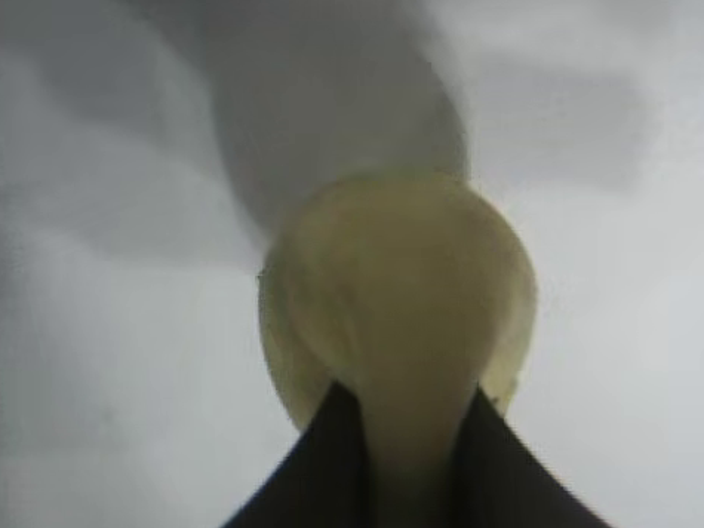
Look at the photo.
Q1. How far away does the point at (676,137) sit from the point where this was shot?
[A] 14.4 cm
[B] 9.9 cm
A1. A

Q2. Give me the depth of the point at (227,11).
[A] 14.2 cm
[B] 7.8 cm
A2. A

Q3. Find the real distance, not the image one, between the point at (676,137) and the point at (150,205).
[A] 6.6 cm
[B] 10.6 cm
[C] 17.0 cm
[D] 27.4 cm
A3. B

Q4. What is the distance between the point at (603,328) and the point at (227,11), measured point to point?
[A] 5.8 cm
[B] 10.3 cm
[C] 3.3 cm
A4. B

Q5. What's the range from the camera to the point at (603,328)?
[A] 25.8 cm
[B] 10.7 cm
[C] 16.6 cm
[D] 6.9 cm
A5. C

Q6. Can you tell how far the point at (150,205) is from the camera?
[A] 10.3 cm
[B] 15.9 cm
A6. B

Q7. Is the distance from the camera to the point at (230,294) smaller than the distance from the camera to the point at (36,58)?
[A] No
[B] Yes
A7. A

